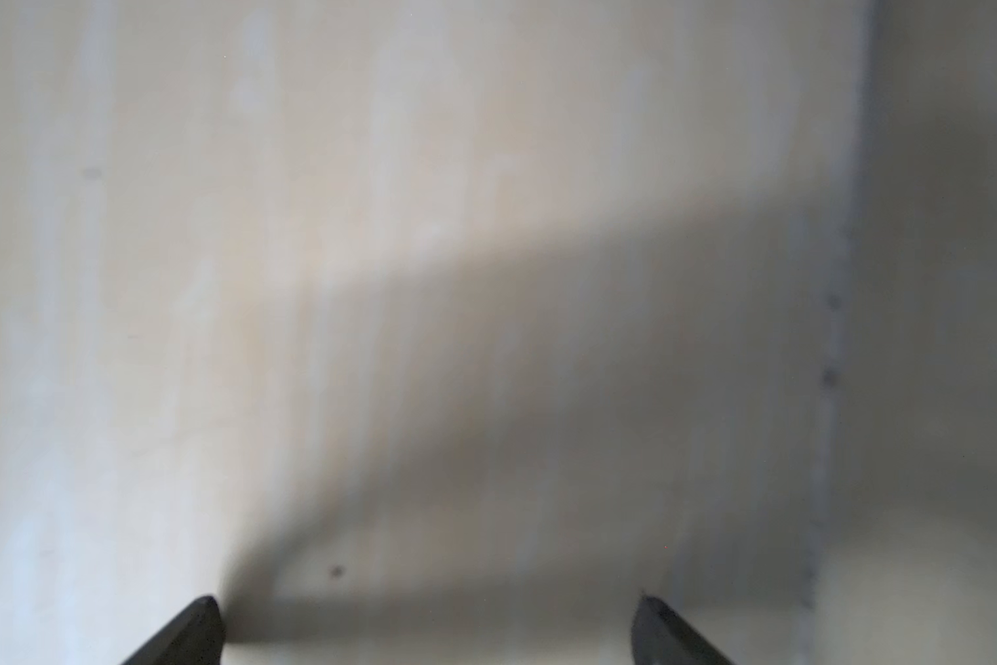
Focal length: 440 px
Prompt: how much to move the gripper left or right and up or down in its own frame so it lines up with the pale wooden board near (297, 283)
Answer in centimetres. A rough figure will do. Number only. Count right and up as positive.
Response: -3, 6

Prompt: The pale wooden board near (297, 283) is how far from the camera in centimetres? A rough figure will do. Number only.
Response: 10

